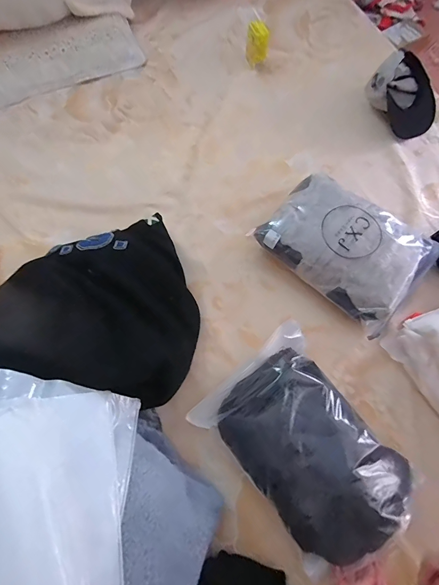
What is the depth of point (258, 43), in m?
1.01
